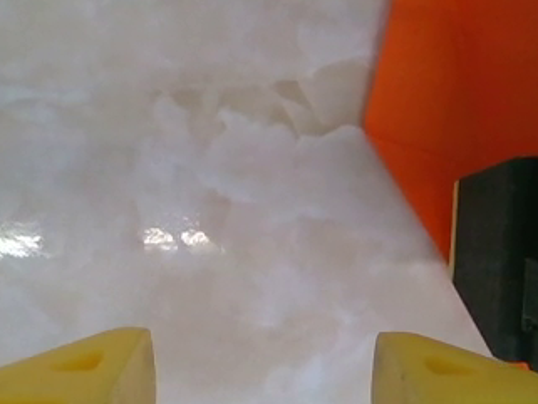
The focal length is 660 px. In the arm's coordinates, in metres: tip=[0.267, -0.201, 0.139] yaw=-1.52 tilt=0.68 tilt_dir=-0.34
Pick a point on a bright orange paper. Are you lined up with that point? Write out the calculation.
Bright orange paper: pixel (512, 57)
Where the gripper would land if it went straight down: (148, 290)
Gap right in the picture ≈ 0.128 m
Gap up in the picture ≈ 0.083 m
Picture right, in the arm's axes = (cos(yaw), sin(yaw)) = (cos(-1.52), sin(-1.52)) = (0.051, -0.999)
Picture up, in the arm's axes = (-sin(yaw), cos(yaw)) = (0.999, 0.051)
Move = gap right × picture right + gap up × picture up = 0.128 × (0.051, -0.999) + 0.083 × (0.999, 0.051) = (0.089, -0.124) m
Goal = tip + move = (0.267, -0.201) + (0.089, -0.124) = (0.356, -0.325) m
Length of the move = √(0.089² + (-0.124)²) = 0.153 m
Lined up (within 0.02 m)? 0.153 ≥ 0.02, so no
